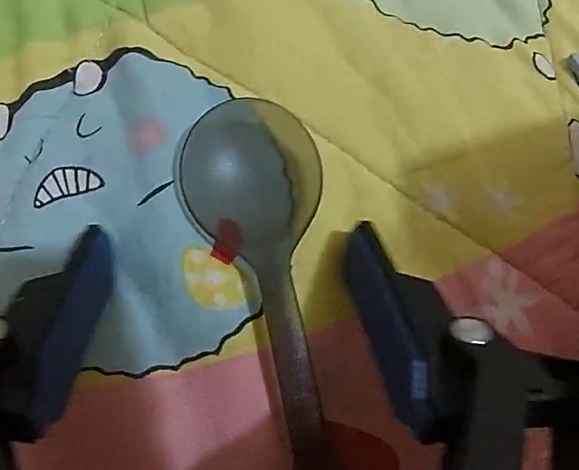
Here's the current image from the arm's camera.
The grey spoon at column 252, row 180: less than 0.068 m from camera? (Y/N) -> N.
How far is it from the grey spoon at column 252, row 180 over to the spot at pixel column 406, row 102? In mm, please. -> 56 mm.
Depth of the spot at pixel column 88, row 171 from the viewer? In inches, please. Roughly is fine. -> 5 in.
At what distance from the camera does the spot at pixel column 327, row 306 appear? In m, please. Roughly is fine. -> 0.12 m.
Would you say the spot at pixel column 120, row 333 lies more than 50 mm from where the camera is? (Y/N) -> Y.
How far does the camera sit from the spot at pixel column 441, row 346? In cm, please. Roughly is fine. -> 8 cm.
